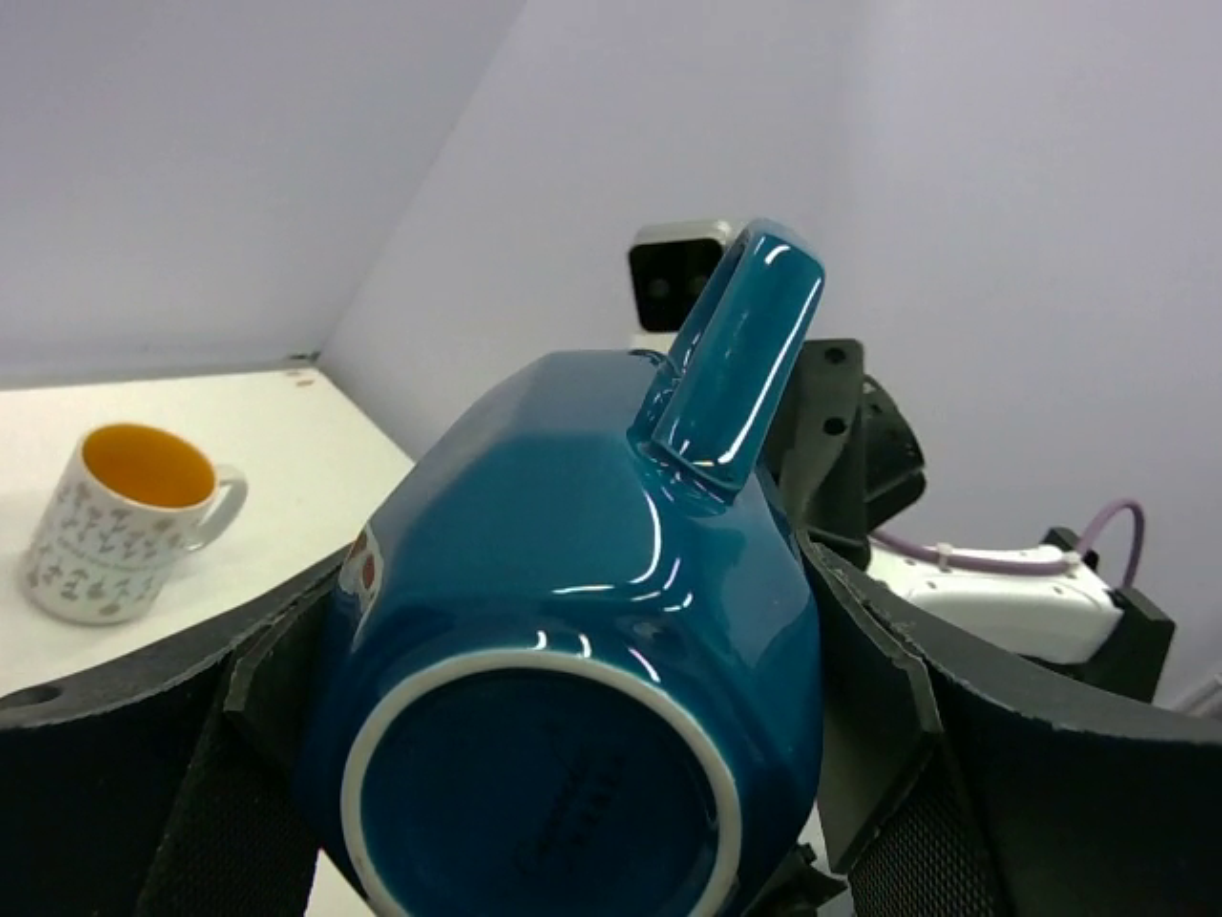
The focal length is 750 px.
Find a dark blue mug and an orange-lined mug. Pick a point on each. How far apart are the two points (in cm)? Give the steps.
Dark blue mug: pixel (566, 725), depth ~ 8.0 cm
Orange-lined mug: pixel (128, 507), depth ~ 46.1 cm
Difference in the image plane ~ 30.3 cm
Depth difference = 46.1 - 8.0 = 38.1 cm
Distance = sqrt(difference in the image plane**2 + depth difference**2) = sqrt(30.3**2 + 38.1**2) = 48.7 cm
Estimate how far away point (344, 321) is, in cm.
99.9
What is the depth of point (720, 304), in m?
0.118
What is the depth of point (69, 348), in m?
0.676
